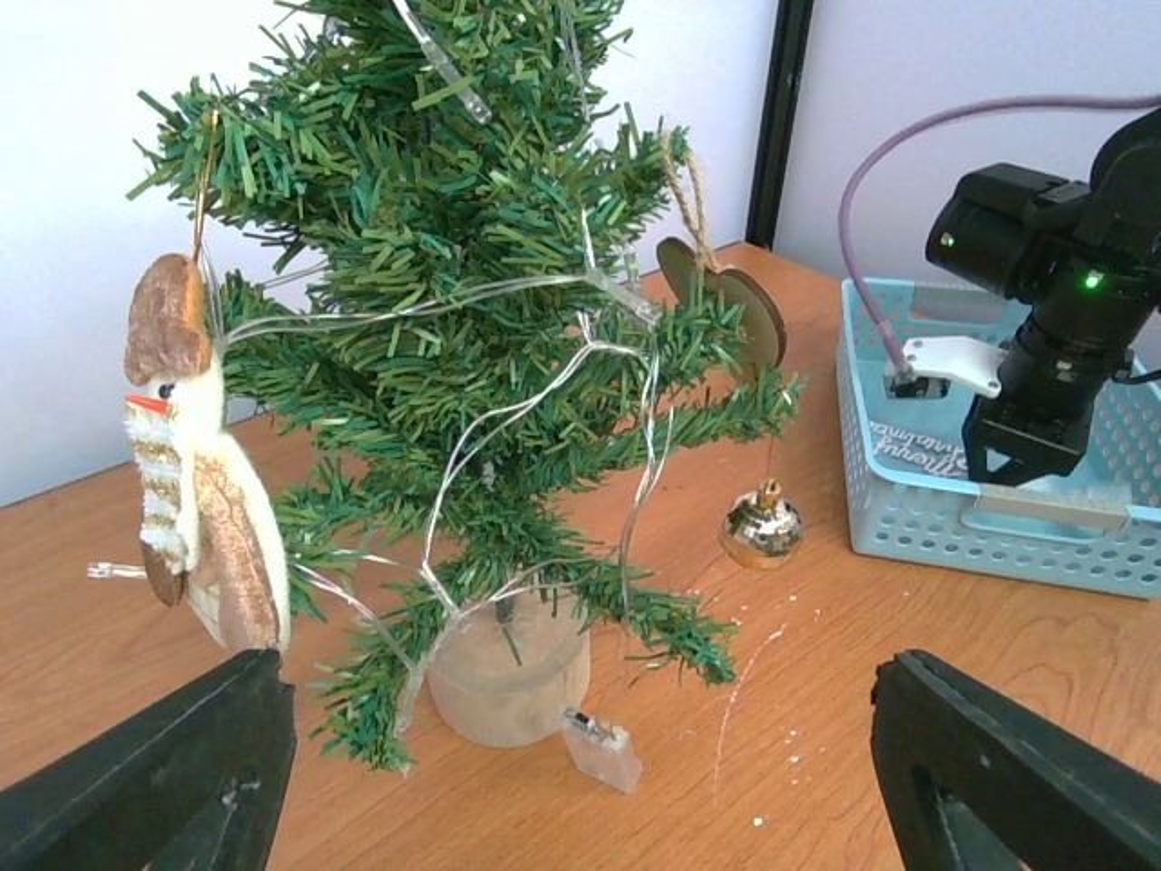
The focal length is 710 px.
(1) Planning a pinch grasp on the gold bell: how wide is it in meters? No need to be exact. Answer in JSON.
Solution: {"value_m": 0.04}
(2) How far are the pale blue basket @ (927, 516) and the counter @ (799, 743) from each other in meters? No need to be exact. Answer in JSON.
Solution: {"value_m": 0.17}
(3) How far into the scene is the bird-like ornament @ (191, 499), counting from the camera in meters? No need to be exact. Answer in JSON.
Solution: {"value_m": 0.19}
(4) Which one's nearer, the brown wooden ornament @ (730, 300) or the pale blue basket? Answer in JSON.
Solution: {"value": "brown wooden ornament"}
